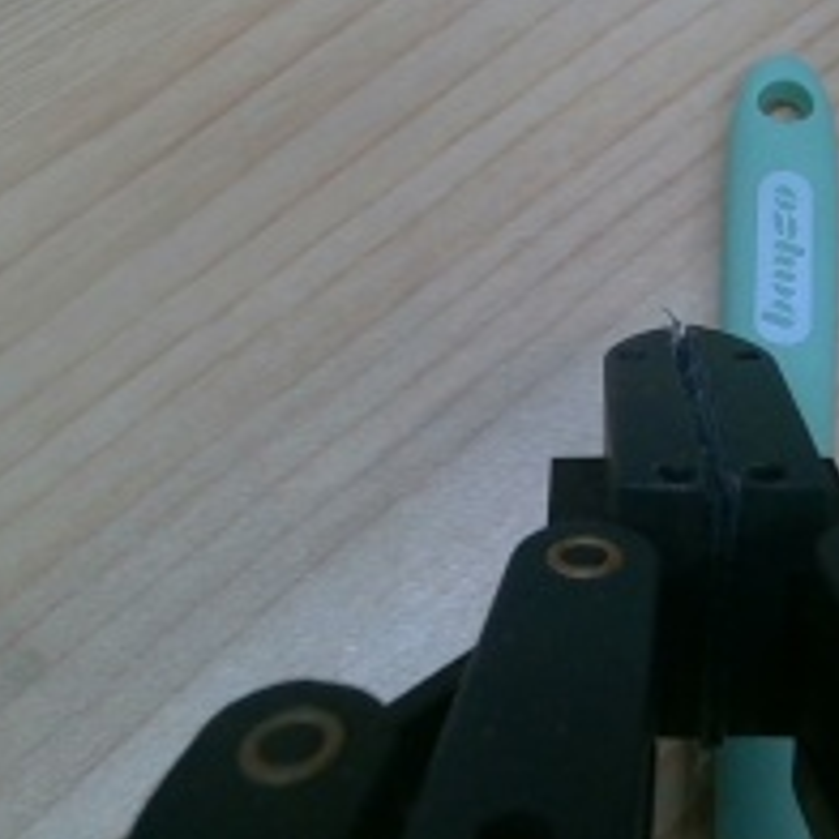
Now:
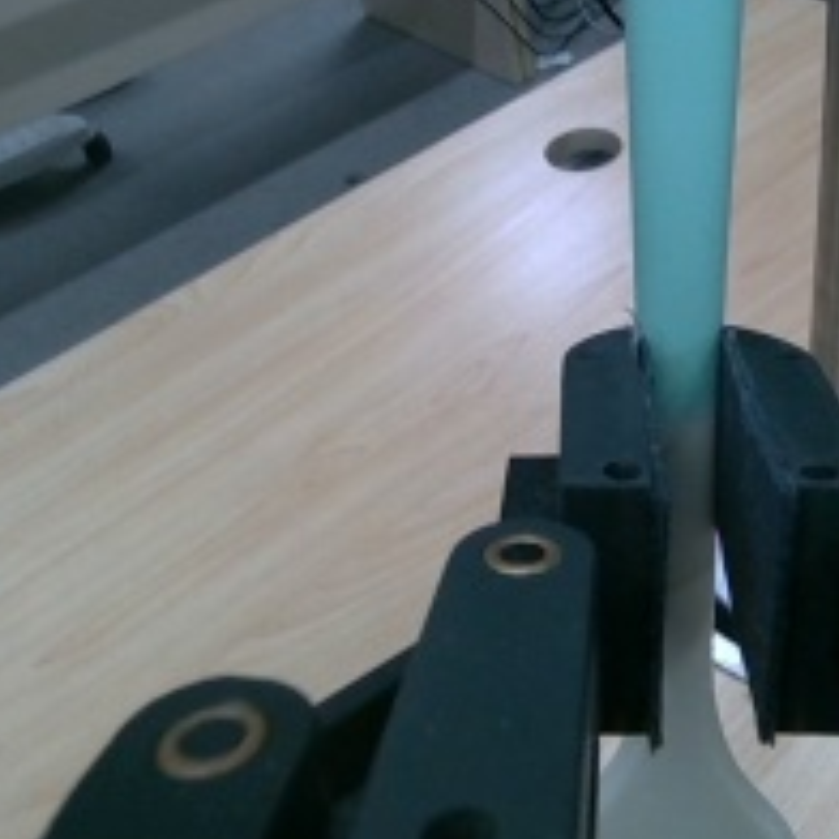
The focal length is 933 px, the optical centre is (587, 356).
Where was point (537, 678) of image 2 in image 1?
on the gripper
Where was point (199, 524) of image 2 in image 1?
out of view
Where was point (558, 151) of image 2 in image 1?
out of view
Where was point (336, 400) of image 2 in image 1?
out of view
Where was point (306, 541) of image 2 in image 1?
out of view
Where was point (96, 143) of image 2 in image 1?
out of view
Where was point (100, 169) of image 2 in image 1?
out of view
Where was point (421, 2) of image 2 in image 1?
out of view
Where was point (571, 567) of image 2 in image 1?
on the gripper
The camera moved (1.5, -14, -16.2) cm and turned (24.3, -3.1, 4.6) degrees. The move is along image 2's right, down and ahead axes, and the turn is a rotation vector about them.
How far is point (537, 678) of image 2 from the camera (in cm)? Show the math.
Match in image 1: it moves with the camera, so can't triangulate
Depth ≈ 5.8 cm
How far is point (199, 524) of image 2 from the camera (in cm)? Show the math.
Match in image 1: out of view, so can't triangulate
Depth ≈ 41.4 cm
